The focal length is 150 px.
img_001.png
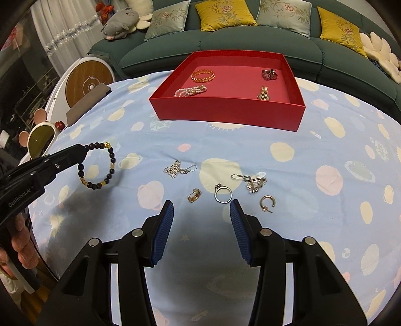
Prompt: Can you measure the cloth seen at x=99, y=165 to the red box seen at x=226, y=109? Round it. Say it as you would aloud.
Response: Twenty-four centimetres.

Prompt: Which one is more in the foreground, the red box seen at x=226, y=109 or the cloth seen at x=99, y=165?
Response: The red box.

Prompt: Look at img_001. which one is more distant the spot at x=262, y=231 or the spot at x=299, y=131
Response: The spot at x=299, y=131.

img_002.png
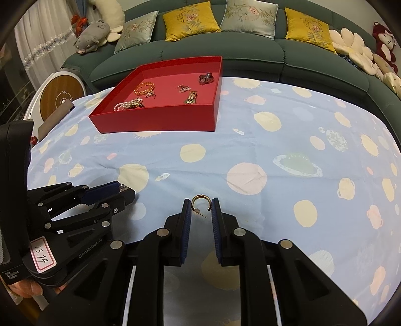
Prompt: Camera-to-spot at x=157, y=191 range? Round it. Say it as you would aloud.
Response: Eighteen centimetres.

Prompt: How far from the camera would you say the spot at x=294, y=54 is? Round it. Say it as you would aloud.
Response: Fifty-seven centimetres.

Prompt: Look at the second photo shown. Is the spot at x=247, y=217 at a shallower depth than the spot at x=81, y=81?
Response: Yes.

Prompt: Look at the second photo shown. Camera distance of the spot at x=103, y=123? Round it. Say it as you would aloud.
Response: Twenty-four centimetres.

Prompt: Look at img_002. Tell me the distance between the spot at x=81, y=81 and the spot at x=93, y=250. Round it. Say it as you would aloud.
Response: One hundred forty-three centimetres.

